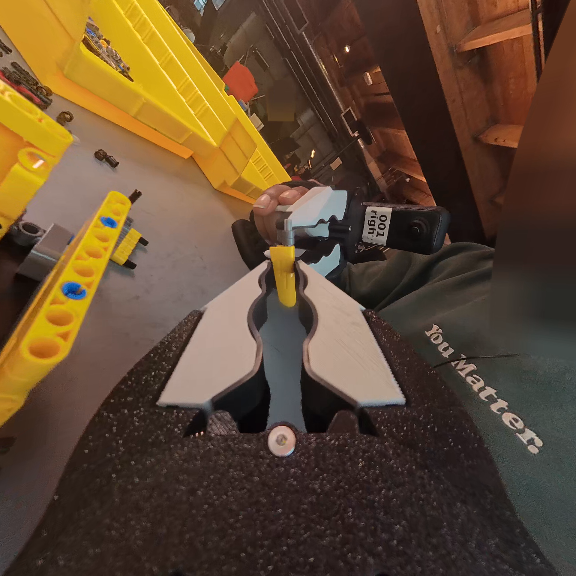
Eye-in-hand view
Prompt: Tell me the distance from the viewpoint to the point at (516, 85). Answer in feet. Leave out the unit.
Response: 9.6

Prompt: Okay, how far behind the long yellow holed beam seen at (62, 299) does the grey axle seen at (288, 232) sit in feet? Leave out the unit.
Response: 0.3

Prompt: Is the short yellow beam seen at (283, 280) farther from the camera than the point at (472, 55)?
Response: No

Prompt: Taking depth into account, what's the distance between the short yellow beam seen at (283, 280) and the grey axle seen at (288, 232) in feet? Leave out the unit.
Response: 0.1

Prompt: Is the point at (364, 310) out past 0.2 feet from the camera?
Response: Yes

